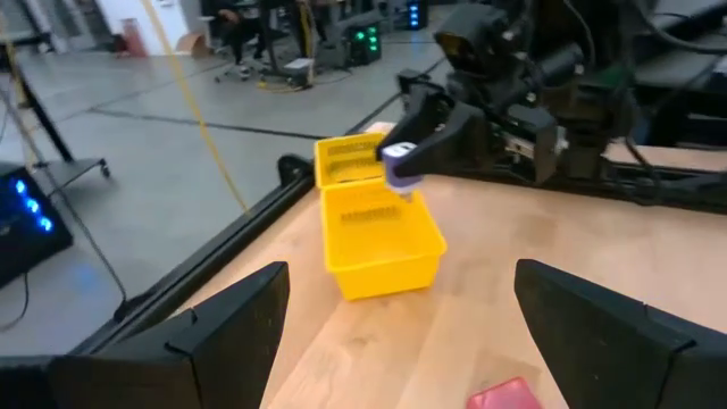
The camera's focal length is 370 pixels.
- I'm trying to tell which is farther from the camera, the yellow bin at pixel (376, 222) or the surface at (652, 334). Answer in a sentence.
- It's the yellow bin at pixel (376, 222).
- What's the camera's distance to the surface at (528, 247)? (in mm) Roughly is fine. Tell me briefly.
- Somewhere near 414 mm.
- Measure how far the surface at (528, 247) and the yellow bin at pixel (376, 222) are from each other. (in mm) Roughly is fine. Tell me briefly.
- Around 184 mm, point to point.
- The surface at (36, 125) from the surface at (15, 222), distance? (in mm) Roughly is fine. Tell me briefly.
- Estimated: 1600 mm.
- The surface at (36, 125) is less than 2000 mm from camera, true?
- Nope
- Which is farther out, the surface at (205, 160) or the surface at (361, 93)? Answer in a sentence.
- The surface at (361, 93) is the more distant one.
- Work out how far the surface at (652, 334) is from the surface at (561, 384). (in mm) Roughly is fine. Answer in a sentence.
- It's about 31 mm.
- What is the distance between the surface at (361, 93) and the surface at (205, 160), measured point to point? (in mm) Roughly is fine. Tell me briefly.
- ~1738 mm
